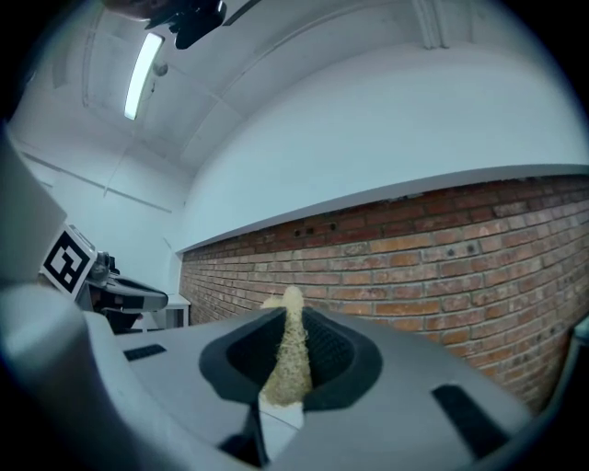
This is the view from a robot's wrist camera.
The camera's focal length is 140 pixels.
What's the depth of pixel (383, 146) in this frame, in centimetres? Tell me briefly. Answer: The depth is 41.9 cm.
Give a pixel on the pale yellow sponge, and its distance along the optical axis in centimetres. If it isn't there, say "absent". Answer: (289, 359), 8.8 cm
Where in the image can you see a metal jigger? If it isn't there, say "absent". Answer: absent
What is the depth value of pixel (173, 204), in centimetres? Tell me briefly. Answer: It's roughly 194.9 cm from the lens.
